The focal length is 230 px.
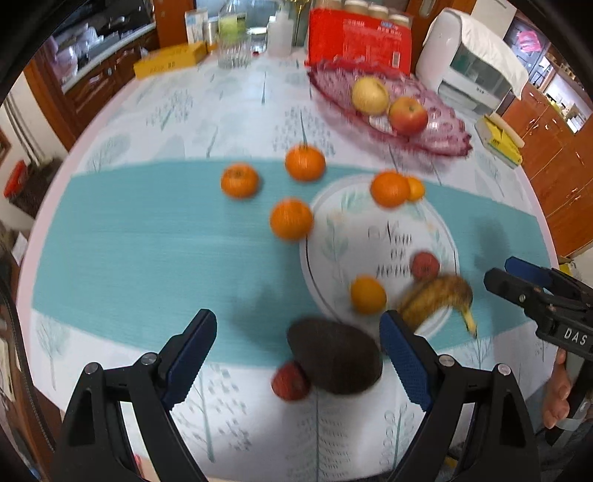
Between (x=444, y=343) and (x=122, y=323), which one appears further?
(x=444, y=343)

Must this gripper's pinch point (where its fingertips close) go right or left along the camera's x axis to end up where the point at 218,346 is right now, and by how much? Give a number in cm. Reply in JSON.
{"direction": "left", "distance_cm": 6.8}

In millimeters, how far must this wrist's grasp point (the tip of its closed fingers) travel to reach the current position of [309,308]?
76

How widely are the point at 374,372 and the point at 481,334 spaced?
0.630 feet

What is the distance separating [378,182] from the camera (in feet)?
0.77

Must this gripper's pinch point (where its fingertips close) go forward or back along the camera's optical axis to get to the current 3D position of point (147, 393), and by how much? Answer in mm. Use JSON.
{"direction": "back", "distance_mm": 81}

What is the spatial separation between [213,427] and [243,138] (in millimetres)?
336

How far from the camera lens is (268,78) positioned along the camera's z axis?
0.36m

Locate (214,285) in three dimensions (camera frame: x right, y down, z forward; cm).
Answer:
(-7.6, 3.2, 20.2)

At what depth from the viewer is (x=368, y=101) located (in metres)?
0.29

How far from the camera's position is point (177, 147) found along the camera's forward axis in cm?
26.3

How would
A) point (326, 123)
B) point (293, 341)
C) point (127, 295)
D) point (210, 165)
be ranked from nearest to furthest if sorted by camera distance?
point (293, 341) → point (127, 295) → point (210, 165) → point (326, 123)

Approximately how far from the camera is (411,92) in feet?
1.05

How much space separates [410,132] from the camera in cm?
29.5

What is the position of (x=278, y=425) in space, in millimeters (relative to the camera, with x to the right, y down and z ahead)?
(-15, 155, 159)

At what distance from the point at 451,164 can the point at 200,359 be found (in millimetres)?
443

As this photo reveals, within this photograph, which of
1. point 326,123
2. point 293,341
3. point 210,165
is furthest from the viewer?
point 326,123

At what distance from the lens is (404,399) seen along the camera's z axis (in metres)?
0.17

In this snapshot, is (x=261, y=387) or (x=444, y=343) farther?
(x=444, y=343)

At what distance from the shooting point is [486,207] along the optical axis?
290 millimetres

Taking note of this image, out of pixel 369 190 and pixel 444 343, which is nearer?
pixel 444 343

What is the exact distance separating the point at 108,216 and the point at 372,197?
1.086 feet

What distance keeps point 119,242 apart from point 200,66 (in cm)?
47.3

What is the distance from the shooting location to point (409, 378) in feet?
0.24

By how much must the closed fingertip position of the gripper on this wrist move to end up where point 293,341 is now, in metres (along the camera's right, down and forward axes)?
(-0.001, 0.033, 0.032)

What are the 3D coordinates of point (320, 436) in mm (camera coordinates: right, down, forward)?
(23, 169, 157)

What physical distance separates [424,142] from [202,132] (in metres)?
0.35
